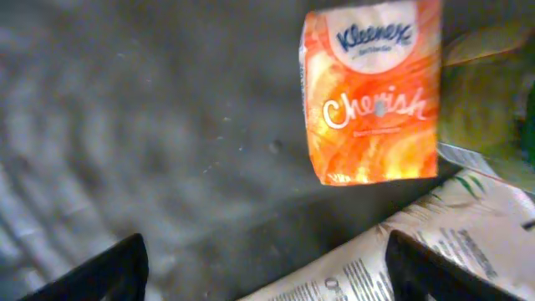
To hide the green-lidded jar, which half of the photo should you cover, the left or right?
Right.
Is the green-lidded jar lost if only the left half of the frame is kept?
Yes.
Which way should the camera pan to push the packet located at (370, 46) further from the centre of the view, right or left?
Left.
